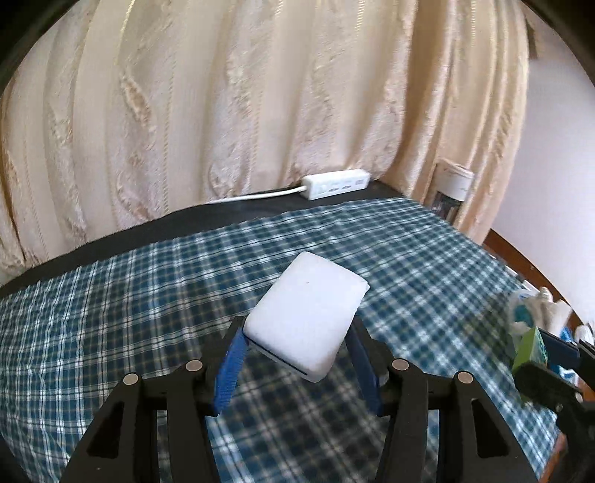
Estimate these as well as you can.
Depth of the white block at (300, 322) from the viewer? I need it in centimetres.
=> approximately 10.3 cm
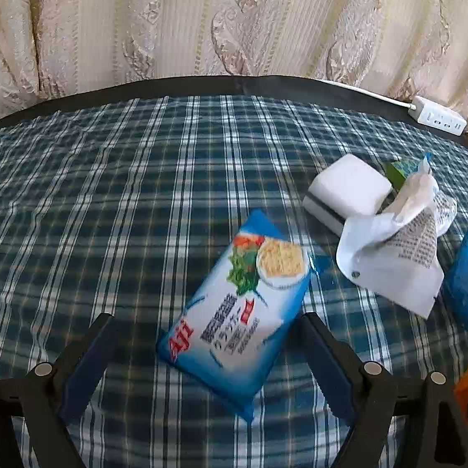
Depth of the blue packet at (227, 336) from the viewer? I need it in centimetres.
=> approximately 10.3 cm
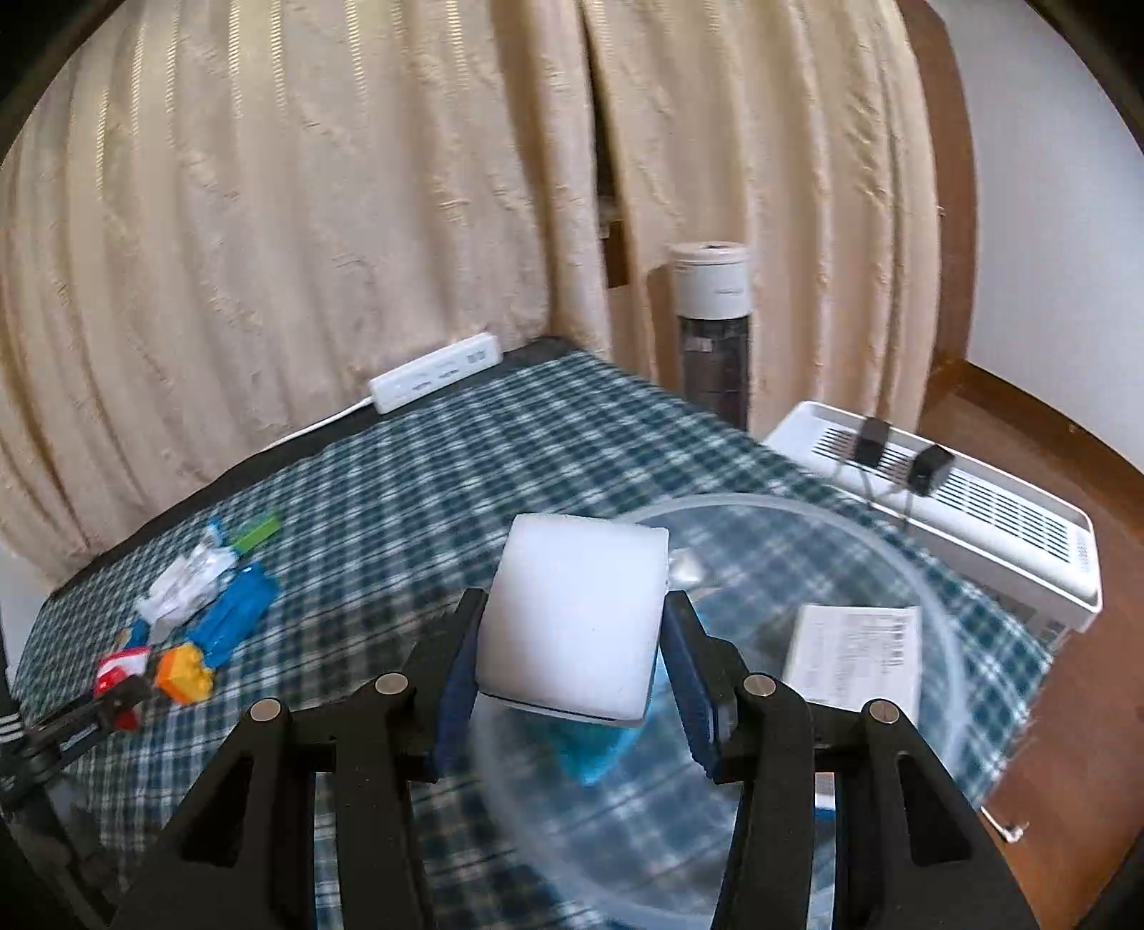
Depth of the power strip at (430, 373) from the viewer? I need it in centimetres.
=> approximately 55.6 cm
